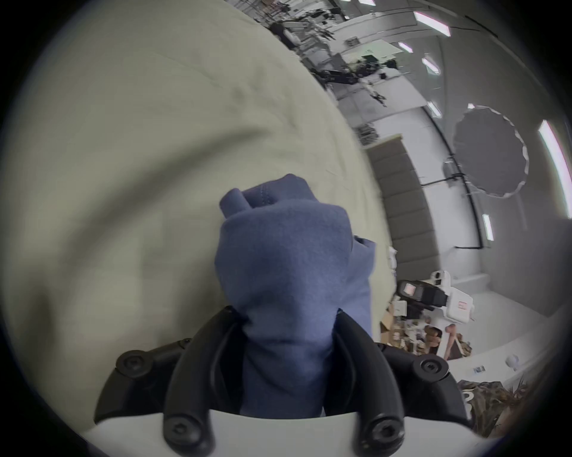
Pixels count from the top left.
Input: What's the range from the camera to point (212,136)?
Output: 10.6 cm
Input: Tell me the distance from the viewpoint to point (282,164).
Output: 17.3 cm
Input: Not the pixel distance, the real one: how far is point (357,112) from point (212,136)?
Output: 337.9 cm
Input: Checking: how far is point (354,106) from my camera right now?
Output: 246.9 cm
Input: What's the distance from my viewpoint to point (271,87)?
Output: 20.8 cm
